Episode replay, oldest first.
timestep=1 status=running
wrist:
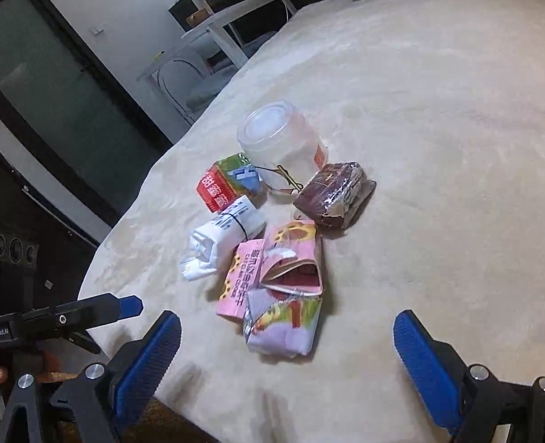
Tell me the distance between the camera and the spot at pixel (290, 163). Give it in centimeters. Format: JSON {"value_cm": 23.9}
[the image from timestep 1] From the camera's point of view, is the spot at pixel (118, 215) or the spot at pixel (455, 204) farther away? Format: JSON {"value": "spot at pixel (118, 215)"}
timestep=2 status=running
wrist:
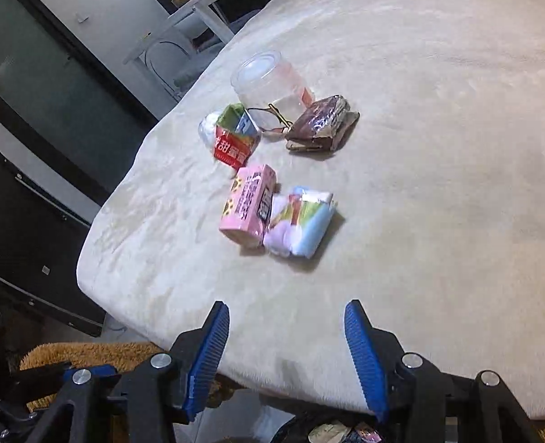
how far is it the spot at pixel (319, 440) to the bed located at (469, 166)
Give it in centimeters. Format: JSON {"value_cm": 56.9}
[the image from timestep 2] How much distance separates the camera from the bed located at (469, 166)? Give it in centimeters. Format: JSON {"value_cm": 15.1}
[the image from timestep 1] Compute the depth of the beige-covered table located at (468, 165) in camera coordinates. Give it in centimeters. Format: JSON {"value_cm": 17.5}
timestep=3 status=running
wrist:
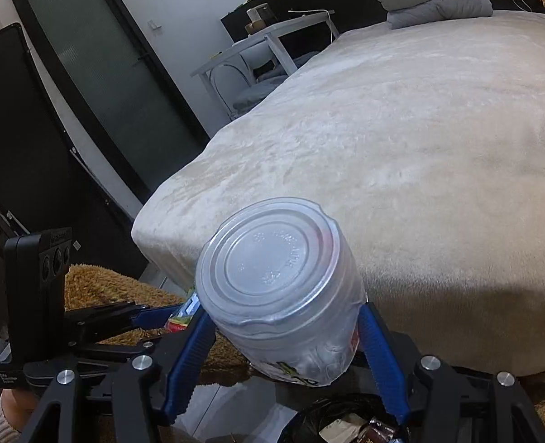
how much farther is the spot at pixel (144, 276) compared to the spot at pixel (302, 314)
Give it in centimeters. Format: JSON {"value_cm": 128.6}
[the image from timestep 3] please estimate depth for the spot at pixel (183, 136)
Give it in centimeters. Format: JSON {"value_cm": 176.5}
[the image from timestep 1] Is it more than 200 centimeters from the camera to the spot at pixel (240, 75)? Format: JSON {"value": false}
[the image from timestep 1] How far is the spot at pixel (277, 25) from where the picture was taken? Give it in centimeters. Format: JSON {"value_cm": 160.0}
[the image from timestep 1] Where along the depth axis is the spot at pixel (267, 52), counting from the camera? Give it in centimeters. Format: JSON {"value_cm": 81.3}
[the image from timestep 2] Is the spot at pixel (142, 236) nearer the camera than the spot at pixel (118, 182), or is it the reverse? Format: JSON {"value": "spot at pixel (142, 236)"}
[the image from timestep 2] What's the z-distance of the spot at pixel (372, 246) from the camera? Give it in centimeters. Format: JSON {"value_cm": 16.9}
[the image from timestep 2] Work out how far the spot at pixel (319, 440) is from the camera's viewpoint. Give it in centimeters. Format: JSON {"value_cm": 43.8}
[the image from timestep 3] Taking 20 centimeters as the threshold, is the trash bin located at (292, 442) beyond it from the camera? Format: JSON {"value": true}
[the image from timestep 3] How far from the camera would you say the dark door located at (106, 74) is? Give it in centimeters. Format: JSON {"value_cm": 128.9}
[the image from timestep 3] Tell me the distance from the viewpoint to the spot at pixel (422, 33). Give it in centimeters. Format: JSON {"value_cm": 76.4}
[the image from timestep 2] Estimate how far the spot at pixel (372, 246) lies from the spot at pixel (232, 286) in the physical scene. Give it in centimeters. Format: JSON {"value_cm": 11.0}
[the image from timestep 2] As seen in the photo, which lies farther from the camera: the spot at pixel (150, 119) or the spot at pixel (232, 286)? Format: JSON {"value": "spot at pixel (150, 119)"}
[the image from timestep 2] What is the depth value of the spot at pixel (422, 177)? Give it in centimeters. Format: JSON {"value_cm": 17.0}
